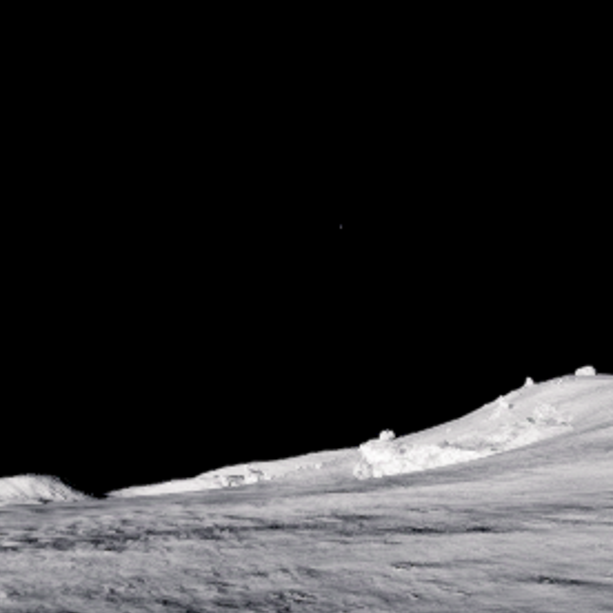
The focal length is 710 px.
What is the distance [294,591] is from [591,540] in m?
10.3

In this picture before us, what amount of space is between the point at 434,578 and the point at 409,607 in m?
2.92

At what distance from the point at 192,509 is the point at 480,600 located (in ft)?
91.6

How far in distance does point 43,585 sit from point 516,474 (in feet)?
103

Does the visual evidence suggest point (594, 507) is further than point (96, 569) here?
Yes

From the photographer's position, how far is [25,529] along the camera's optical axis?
34.3 metres

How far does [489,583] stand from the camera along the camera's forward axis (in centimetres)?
1675

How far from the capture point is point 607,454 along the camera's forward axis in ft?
152

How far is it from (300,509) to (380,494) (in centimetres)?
707

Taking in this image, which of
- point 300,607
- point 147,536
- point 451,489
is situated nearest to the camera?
point 300,607

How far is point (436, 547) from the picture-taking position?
21.7m

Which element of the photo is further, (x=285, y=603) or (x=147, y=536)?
(x=147, y=536)

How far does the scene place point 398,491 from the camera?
1607 inches

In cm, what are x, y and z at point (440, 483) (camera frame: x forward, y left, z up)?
(4355, -795, -1083)

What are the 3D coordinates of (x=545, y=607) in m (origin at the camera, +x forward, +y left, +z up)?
(14.51, -4.71, -6.07)

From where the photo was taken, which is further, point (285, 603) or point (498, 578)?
point (498, 578)

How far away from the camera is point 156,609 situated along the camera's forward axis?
1499cm

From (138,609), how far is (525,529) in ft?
47.0

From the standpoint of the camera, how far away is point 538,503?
3045cm

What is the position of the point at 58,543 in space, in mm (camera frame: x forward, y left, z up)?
(27341, 9851, -9428)

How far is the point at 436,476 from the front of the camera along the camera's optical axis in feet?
162

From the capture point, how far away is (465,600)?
49.8ft

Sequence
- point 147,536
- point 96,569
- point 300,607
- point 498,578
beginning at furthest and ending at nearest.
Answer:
point 147,536
point 96,569
point 498,578
point 300,607
